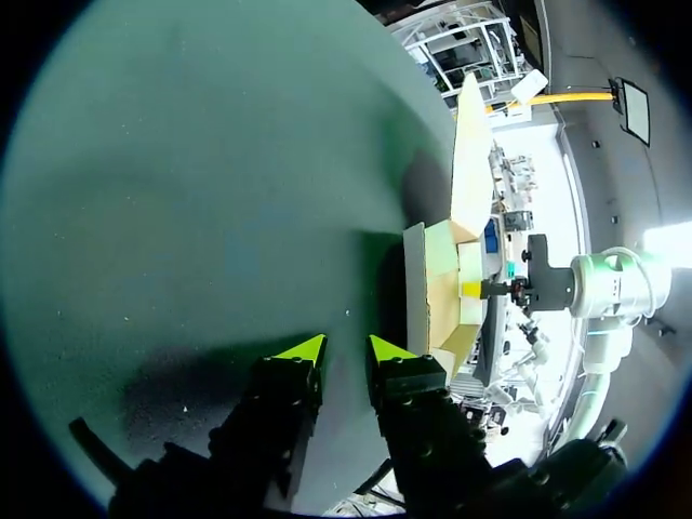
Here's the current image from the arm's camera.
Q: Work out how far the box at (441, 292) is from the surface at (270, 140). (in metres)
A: 0.245 m
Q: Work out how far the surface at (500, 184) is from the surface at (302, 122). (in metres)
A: 4.882 m
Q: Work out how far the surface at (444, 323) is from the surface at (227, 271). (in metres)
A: 0.267 m
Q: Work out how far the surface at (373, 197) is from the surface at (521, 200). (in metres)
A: 5.022 m
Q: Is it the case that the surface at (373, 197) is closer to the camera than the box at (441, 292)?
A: yes
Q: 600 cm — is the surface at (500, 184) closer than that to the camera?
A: yes
